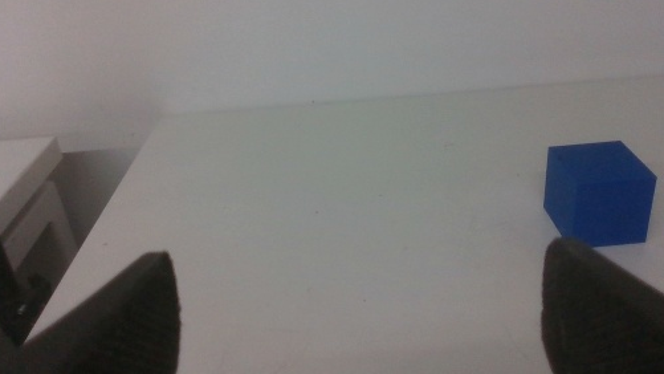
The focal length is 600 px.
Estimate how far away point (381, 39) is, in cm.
63.2
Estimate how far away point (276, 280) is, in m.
0.398
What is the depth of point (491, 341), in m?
0.333
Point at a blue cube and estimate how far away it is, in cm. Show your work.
Position in the image: (601, 191)
Endpoints: (545, 194), (654, 194)
Size in pixels = 654 - 545 = 109 px
Physical size ≈ 7.1 cm
Distance = focal length × physical size / size in pixels = 600 × 7.1 / 109 = 39.1 cm
